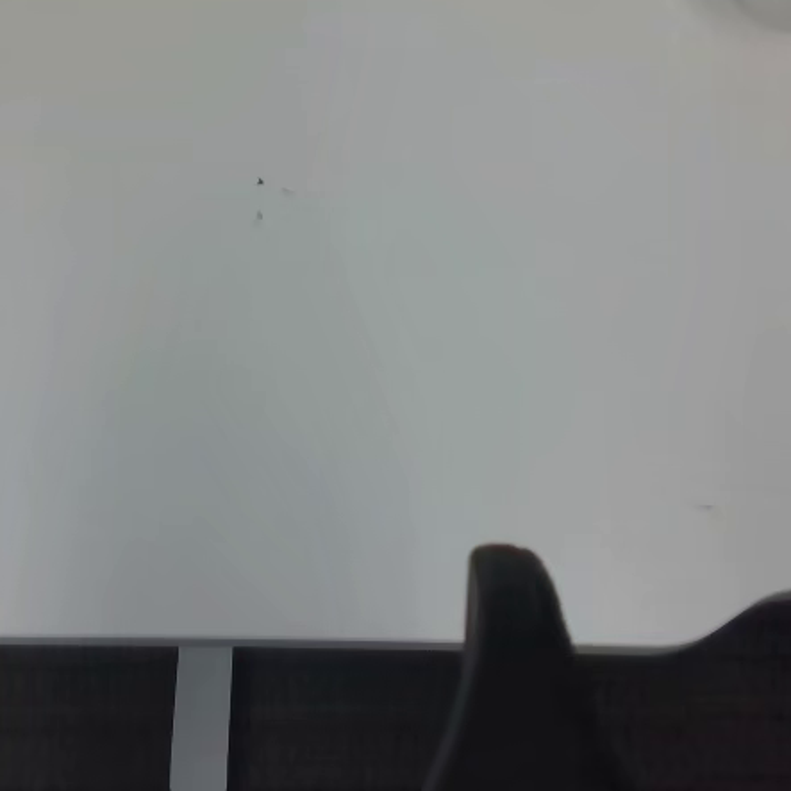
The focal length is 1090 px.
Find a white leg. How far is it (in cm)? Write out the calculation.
Position in the image: (202, 711)
Opposite edges: (174, 718), (230, 720)
Span in pixels = sqrt((230 - 174)^2 + (720 - 718)^2) = 56 px
Actual span: about 6.1 cm
Depth = focal length * actual span / span in pixels = 1090 * 6.1 / 56 = 118.7 cm
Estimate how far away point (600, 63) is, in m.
0.604
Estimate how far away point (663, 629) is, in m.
0.468
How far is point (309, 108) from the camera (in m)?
0.593
